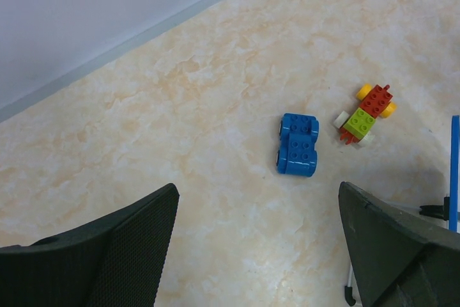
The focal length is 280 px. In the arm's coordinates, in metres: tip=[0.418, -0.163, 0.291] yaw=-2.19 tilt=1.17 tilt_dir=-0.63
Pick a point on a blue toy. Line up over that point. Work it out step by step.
Blue toy: pixel (299, 126)
Where the gripper would land: (255, 220)
Error right in the picture ≈ 0.068 m
Error up in the picture ≈ 0.138 m
Picture right, in the arm's axes = (cos(yaw), sin(yaw)) = (cos(-2.19), sin(-2.19)) = (-0.580, -0.814)
Picture up, in the arm's axes = (-sin(yaw), cos(yaw)) = (0.814, -0.580)
Move = error right × picture right + error up × picture up = 0.068 × (-0.580, -0.814) + 0.138 × (0.814, -0.580) = (0.073, -0.135) m
Target = tip + move = (0.418, -0.163) + (0.073, -0.135) = (0.491, -0.298) m
Distance to move = √(0.073² + (-0.135)²) = 0.153 m
Already lined up (within 0.02 m)? 0.153 ≥ 0.02, so no
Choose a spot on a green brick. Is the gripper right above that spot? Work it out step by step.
Green brick: pixel (360, 123)
Where the gripper would land: (255, 220)
Error right in the picture ≈ 0.151 m
Error up in the picture ≈ 0.134 m
Picture right, in the arm's axes = (cos(yaw), sin(yaw)) = (cos(-2.19), sin(-2.19)) = (-0.580, -0.814)
Picture up, in the arm's axes = (-sin(yaw), cos(yaw)) = (0.814, -0.580)
Move = error right × picture right + error up × picture up = 0.151 × (-0.580, -0.814) + 0.134 × (0.814, -0.580) = (0.021, -0.201) m
Target = tip + move = (0.418, -0.163) + (0.021, -0.201) = (0.439, -0.364) m
Distance to move = √(0.021² + (-0.201)²) = 0.202 m
Lined up (within 0.02 m)? 0.202 ≥ 0.02, so no
